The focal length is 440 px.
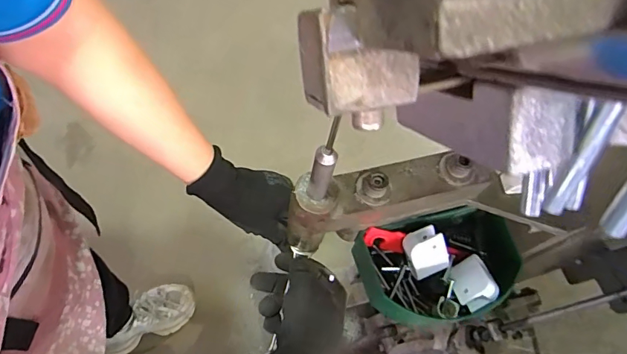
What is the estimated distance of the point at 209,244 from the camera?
1.32 m

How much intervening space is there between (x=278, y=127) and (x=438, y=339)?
1148 millimetres

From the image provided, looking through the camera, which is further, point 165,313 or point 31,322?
point 165,313

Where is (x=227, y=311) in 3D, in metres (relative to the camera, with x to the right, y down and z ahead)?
(-0.246, 0.382, 1.228)

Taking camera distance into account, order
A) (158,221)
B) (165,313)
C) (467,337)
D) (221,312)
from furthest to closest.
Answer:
(158,221) → (221,312) → (165,313) → (467,337)

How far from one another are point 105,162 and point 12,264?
1226mm

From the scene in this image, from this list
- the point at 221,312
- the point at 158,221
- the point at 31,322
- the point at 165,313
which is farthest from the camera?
the point at 158,221

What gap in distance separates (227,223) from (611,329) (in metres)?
1.15

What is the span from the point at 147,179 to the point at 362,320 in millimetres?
818

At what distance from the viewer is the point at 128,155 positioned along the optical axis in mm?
1452

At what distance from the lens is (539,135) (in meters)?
0.09

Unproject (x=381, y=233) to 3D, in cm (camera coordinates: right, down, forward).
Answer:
(6.4, 5.5, 43.1)

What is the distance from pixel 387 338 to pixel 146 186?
34.65 inches

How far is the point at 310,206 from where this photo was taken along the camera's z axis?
35.5 centimetres

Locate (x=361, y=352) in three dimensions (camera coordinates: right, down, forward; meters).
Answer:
(0.113, 0.426, 1.076)

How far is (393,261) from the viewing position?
0.46 m

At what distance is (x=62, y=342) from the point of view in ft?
2.02

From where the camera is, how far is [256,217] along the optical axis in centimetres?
45.8

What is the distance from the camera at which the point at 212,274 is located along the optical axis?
4.150 feet

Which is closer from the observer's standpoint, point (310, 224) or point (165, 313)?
point (310, 224)

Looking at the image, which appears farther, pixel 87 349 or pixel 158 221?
pixel 158 221

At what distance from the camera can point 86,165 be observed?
1407 mm

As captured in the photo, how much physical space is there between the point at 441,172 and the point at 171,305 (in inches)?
36.16
